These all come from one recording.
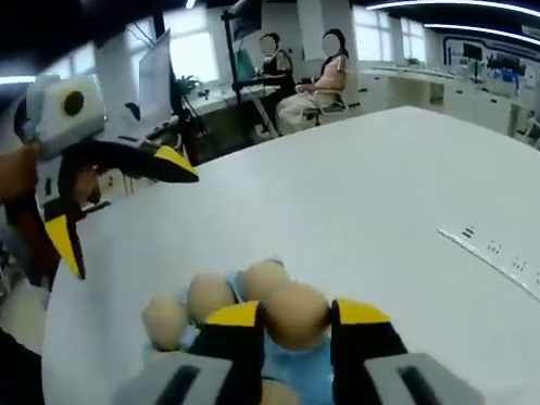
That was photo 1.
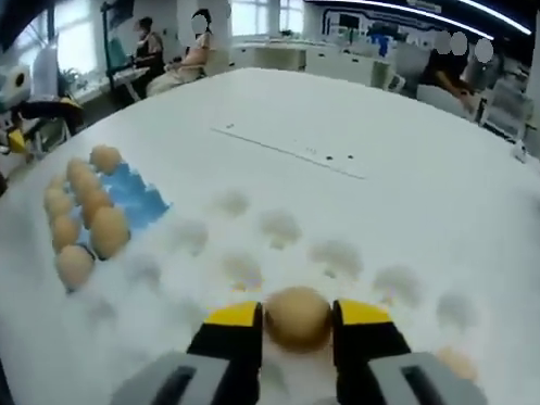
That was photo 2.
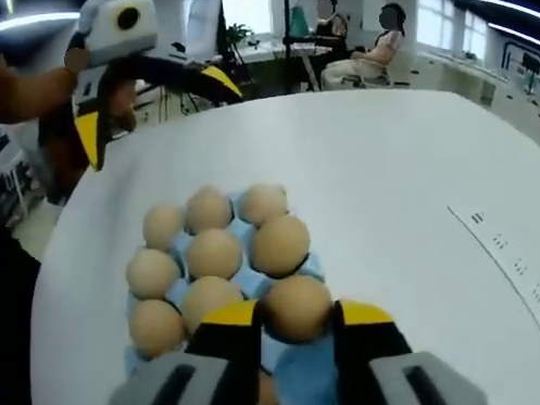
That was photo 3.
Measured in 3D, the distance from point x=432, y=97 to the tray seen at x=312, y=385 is 76.1 centimeters.
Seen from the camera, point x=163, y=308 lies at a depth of 11.7 centimeters.
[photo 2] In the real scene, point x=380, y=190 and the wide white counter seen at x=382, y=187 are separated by 0.7 centimeters, point to point.
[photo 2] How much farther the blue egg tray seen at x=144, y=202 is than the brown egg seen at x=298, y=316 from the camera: 11.9 centimeters.
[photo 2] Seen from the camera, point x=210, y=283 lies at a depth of 14.5 centimeters.
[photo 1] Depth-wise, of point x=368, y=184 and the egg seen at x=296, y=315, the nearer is the egg seen at x=296, y=315.
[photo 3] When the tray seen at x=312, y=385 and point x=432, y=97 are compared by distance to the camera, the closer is the tray seen at x=312, y=385.
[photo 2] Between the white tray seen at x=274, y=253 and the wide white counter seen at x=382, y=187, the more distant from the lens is the wide white counter.
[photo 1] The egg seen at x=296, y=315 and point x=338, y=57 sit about 217.4 centimeters from each other.
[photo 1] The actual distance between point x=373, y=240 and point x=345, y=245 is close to 3.3 centimeters.
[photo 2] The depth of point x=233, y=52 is 279.0 centimeters.
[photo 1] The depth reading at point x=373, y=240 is 23.4 centimeters.
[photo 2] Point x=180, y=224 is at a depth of 18.3 centimeters.
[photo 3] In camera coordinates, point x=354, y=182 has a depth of 25.4 centimeters.
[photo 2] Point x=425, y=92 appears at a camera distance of 135.3 centimeters.
